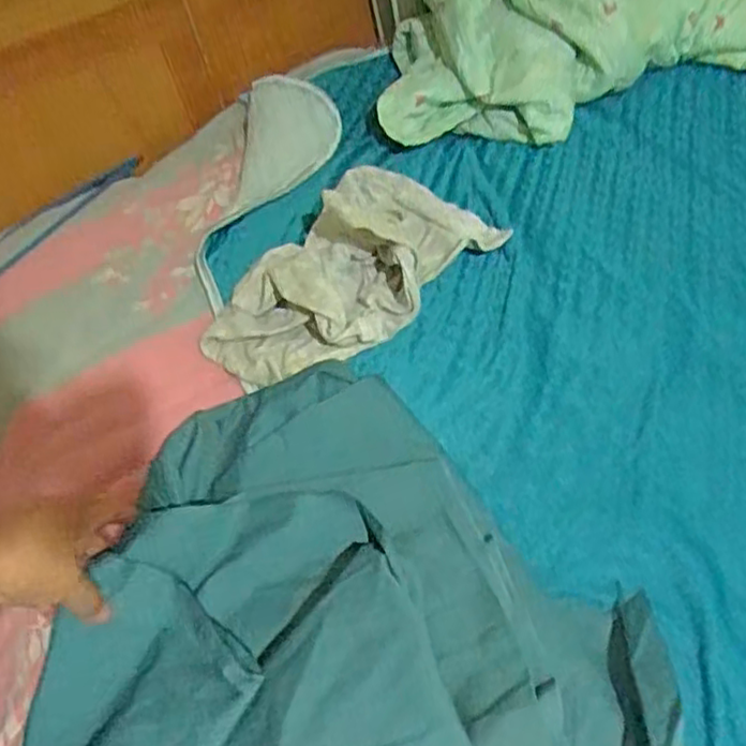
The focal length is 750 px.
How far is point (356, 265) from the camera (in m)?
0.68
